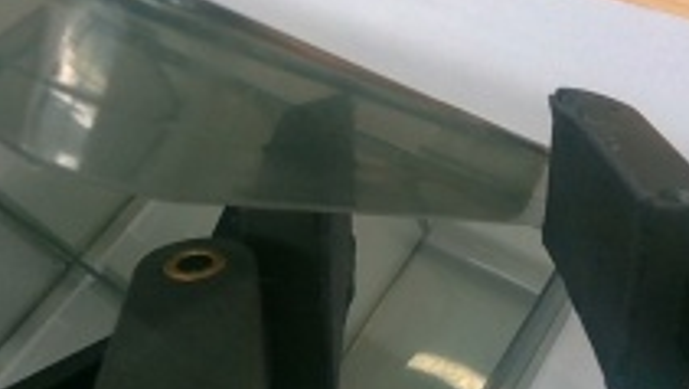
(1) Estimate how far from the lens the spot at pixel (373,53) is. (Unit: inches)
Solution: 9.9 in.
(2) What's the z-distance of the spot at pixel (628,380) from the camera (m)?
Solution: 0.082 m.
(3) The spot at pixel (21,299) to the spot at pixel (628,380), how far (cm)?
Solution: 19.2 cm.
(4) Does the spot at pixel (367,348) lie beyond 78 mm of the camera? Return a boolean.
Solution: True
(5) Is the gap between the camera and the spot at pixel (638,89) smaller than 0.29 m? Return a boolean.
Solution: True
